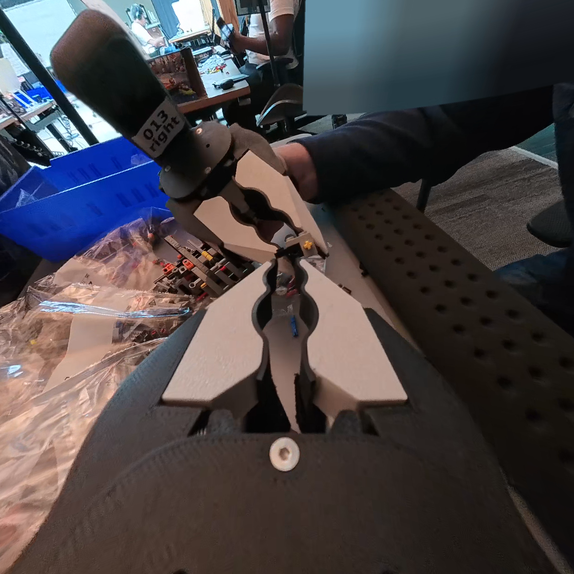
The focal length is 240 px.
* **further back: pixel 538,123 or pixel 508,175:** pixel 508,175
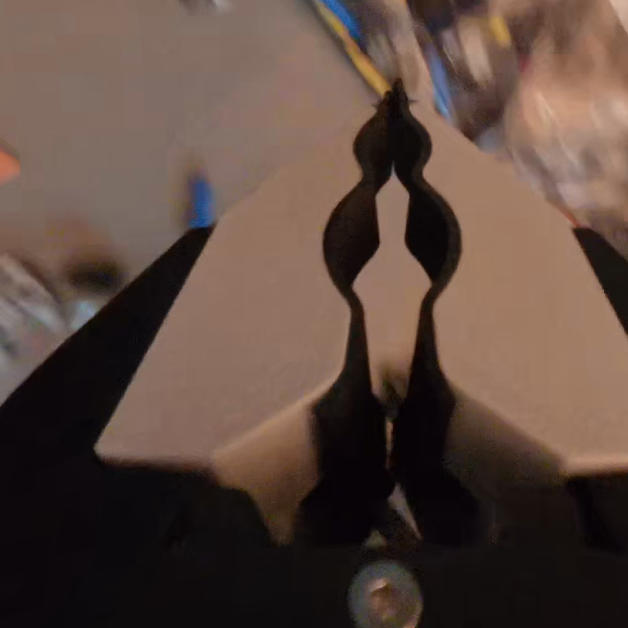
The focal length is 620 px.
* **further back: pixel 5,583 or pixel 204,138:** pixel 204,138
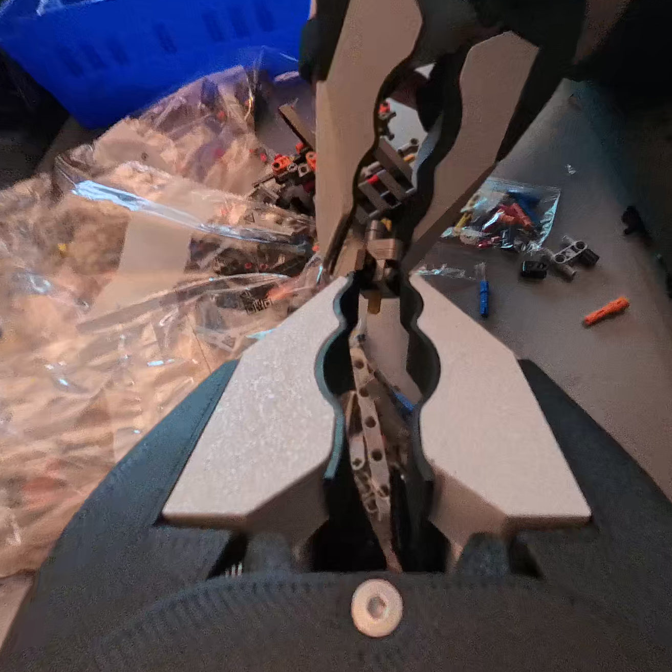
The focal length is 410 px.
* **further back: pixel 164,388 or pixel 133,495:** pixel 164,388
